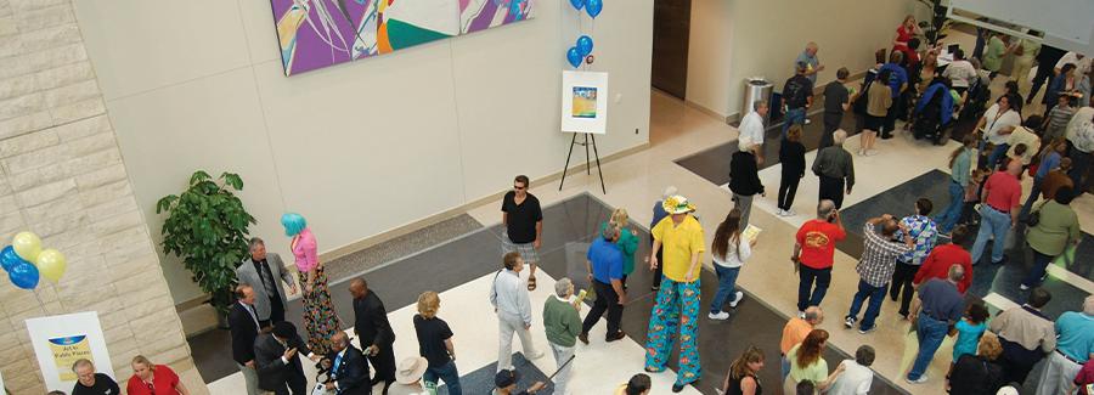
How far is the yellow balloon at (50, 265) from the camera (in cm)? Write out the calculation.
Endpoints: (51, 248), (51, 282)
Real size ~ 24.4 cm
Apparent size = 282 - 248 = 34 px
Focal length ~ 830 px
Depth = focal length * real size / apparent size = 830 * 24.4 / 34 = 595.6 cm
